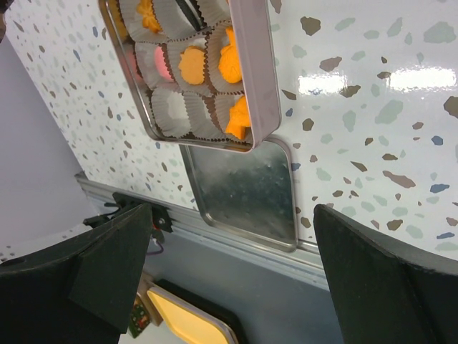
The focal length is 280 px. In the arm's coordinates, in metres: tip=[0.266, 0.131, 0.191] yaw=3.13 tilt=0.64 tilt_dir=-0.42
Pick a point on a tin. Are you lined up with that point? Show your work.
Tin: pixel (261, 86)
Where the gripper would land if lowered straight down: (342, 101)
Error right in the picture ~ -0.072 m
Error up in the picture ~ 0.009 m
Picture right, in the arm's axes = (cos(yaw), sin(yaw)) = (cos(3.13), sin(3.13)) = (-1.000, 0.012)
Picture up, in the arm's axes = (-sin(yaw), cos(yaw)) = (-0.012, -1.000)
Move = error right * picture right + error up * picture up = -0.072 * (-1.000, 0.012) + 0.009 * (-0.012, -1.000) = (0.072, -0.010) m
New position = tip + move = (0.266, 0.131) + (0.072, -0.010) = (0.338, 0.121) m
Length of the move = sqrt(0.072**2 + (-0.010)**2) = 0.073 m
Lined up (within 0.02 m)? 0.073 >= 0.02, so no
